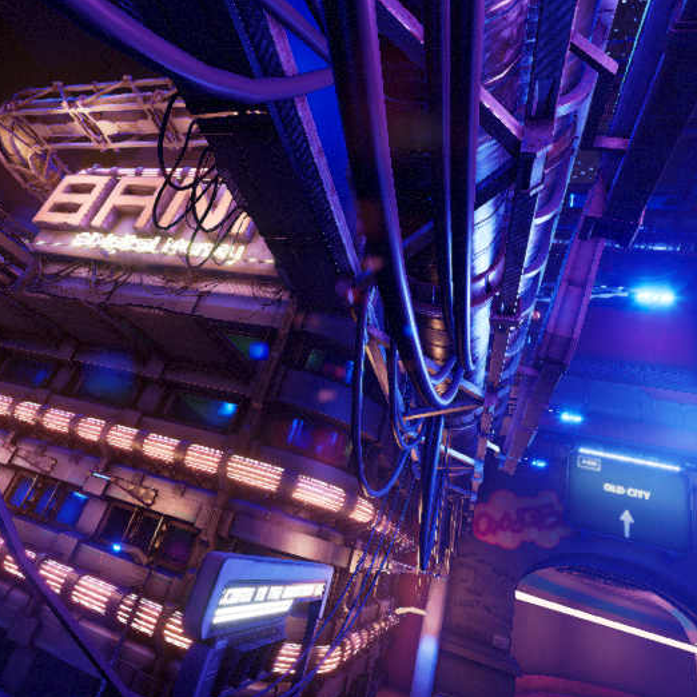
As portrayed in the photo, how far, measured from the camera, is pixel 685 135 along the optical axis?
1517 centimetres

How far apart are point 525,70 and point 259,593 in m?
7.90

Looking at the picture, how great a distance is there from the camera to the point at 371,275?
488 cm

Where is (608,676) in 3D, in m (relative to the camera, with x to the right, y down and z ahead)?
(31.50, 39.75, 53.06)

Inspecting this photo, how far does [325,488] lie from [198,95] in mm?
11855

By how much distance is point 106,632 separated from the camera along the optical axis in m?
13.5

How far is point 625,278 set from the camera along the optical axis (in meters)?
45.7

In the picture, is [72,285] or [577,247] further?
[72,285]

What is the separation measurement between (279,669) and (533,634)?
152 feet

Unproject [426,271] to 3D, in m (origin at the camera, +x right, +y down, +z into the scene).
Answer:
(0.94, -0.93, 5.13)

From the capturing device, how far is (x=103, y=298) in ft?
66.7

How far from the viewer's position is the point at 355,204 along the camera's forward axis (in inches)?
212

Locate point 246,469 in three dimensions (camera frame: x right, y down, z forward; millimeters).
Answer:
(-3383, 3972, 14173)

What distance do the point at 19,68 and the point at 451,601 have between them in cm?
10100

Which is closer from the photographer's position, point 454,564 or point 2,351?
point 2,351

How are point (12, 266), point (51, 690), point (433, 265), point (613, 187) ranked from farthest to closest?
point (12, 266) → point (51, 690) → point (433, 265) → point (613, 187)

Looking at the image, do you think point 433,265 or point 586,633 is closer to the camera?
point 433,265

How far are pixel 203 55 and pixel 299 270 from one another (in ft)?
23.6

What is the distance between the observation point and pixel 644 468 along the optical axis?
30.8m

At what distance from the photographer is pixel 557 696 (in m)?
45.2

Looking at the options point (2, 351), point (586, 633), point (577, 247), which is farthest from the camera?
point (586, 633)

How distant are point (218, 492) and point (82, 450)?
6.56 meters

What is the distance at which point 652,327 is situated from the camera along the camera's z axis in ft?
152
